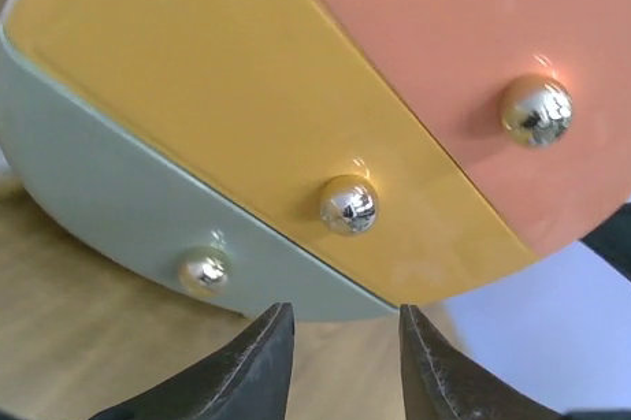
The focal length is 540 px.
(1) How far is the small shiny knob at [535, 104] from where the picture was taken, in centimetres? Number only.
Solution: 16.8
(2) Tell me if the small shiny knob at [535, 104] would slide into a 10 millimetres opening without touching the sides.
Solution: Nope.
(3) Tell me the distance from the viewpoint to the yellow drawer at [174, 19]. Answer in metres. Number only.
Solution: 0.148
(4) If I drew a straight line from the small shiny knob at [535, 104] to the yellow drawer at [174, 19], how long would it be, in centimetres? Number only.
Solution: 11.0
